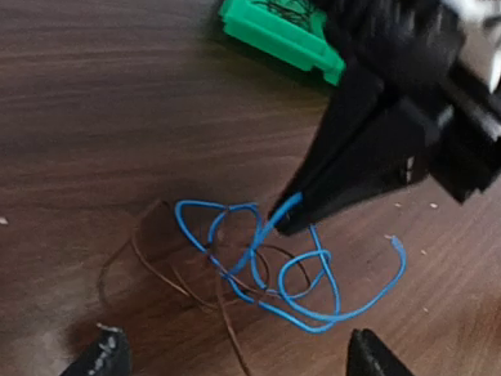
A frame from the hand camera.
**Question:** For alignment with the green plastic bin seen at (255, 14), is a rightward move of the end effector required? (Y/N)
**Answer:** Y

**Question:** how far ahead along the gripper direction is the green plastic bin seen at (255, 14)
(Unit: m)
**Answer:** 0.349 meters or so.

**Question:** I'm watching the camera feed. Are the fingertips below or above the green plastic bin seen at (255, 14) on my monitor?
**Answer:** The fingertips appear below the green plastic bin seen at (255, 14) in the image.

